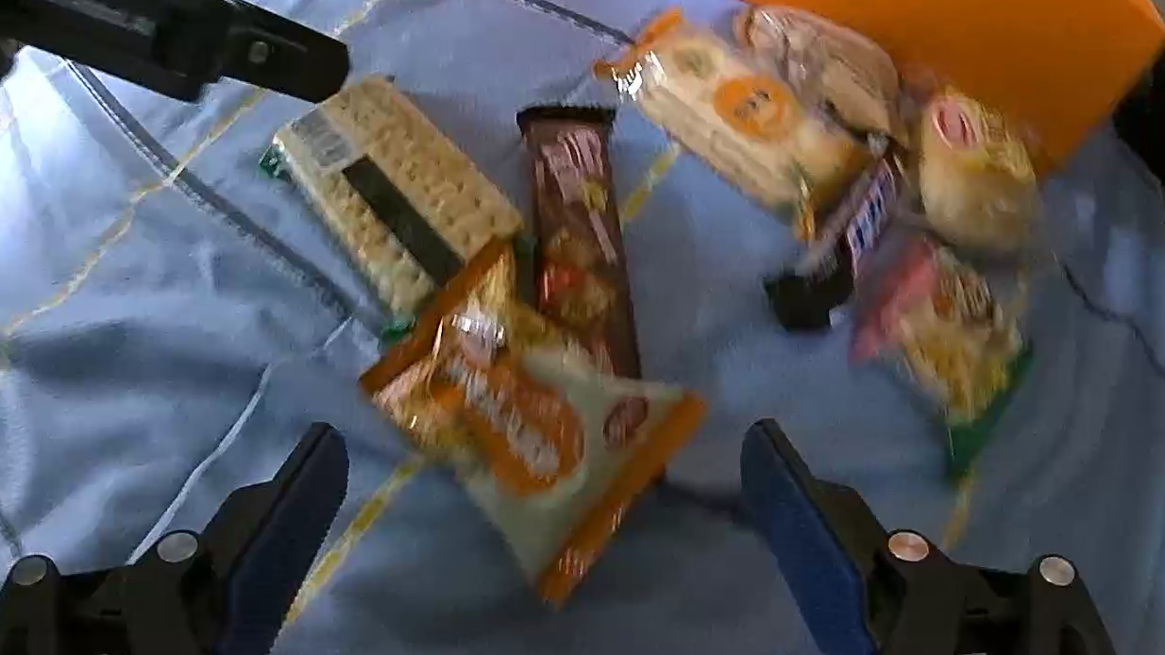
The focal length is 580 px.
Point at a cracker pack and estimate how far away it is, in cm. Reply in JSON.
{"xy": [403, 188], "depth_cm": 17.4}
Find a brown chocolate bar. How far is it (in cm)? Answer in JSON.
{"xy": [578, 226], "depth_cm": 17.8}
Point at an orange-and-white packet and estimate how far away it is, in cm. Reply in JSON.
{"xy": [535, 433], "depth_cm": 14.1}
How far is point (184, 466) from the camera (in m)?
0.149
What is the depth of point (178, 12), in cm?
9.1
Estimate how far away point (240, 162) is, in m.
0.202
